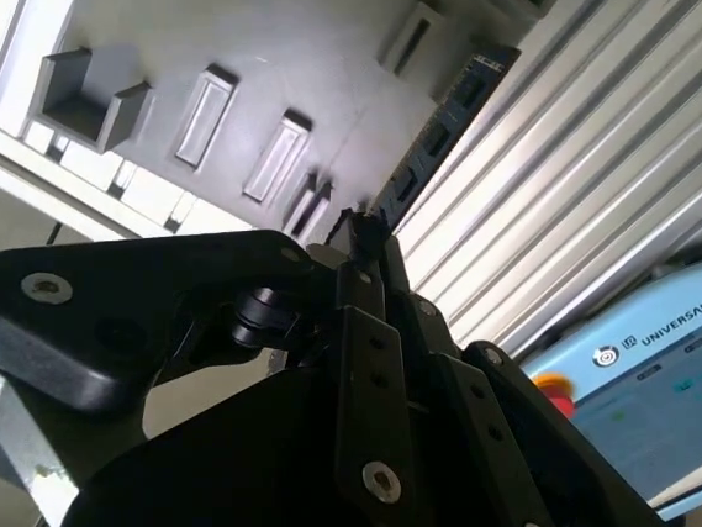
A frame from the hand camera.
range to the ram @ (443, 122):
145 mm.
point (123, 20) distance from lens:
255 mm.
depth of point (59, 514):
60 mm.
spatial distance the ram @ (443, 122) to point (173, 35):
184 mm.
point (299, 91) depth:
272 mm.
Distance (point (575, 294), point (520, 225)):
72 mm.
